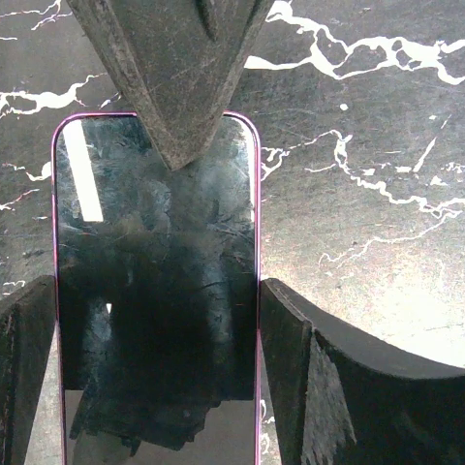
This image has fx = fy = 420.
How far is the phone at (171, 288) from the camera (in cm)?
14.1
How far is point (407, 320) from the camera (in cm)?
17.3
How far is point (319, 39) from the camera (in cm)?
19.3
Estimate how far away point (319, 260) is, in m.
0.18
